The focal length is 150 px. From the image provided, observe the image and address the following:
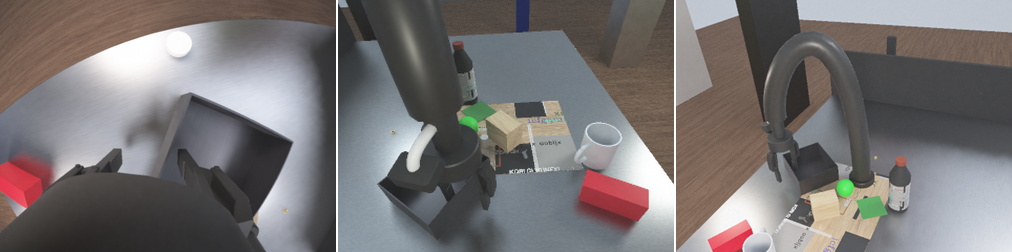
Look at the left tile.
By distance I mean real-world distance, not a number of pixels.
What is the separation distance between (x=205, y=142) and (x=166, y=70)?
106mm

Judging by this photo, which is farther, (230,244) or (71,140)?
(71,140)

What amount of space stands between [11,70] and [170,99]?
1.392 meters

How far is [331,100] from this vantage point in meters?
0.209

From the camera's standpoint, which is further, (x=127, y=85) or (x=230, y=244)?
(x=127, y=85)

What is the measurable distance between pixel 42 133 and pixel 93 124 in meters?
0.102

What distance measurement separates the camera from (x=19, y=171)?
18.5 centimetres

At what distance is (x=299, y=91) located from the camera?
0.658 ft

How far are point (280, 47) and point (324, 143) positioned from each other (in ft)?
0.805

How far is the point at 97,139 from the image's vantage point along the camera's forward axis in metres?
0.195

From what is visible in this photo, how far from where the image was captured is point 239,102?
0.198m

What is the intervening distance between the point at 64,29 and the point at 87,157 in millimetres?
1006

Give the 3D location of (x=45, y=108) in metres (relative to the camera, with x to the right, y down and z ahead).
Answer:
(-0.188, -0.028, 0.183)

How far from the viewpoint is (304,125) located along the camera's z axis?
0.692ft

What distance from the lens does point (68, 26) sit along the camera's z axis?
0.696 meters

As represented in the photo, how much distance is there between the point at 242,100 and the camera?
0.647 ft

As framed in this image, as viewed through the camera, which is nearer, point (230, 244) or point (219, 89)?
point (230, 244)

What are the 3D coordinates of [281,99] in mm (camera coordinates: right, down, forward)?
(186, -42, 201)

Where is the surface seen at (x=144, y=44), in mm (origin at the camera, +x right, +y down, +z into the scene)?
(-29, -107, 179)

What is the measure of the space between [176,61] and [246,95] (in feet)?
0.358

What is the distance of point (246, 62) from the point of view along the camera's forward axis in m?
0.189
